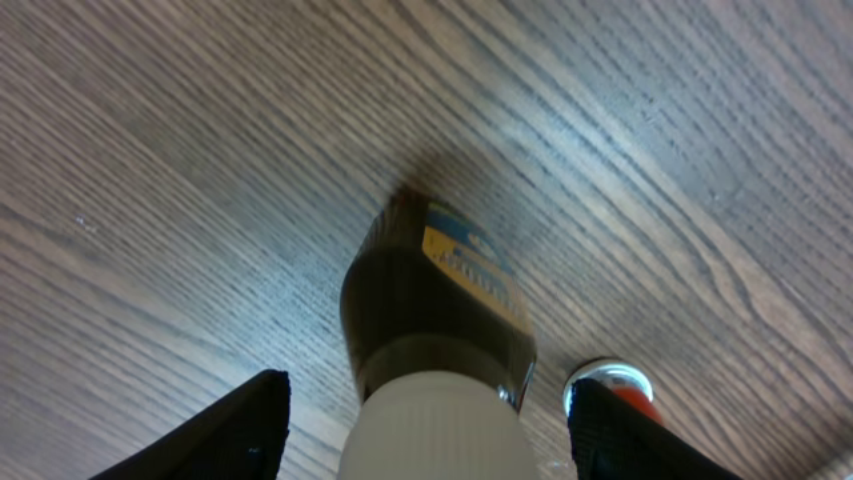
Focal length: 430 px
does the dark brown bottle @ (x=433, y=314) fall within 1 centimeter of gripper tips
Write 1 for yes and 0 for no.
0
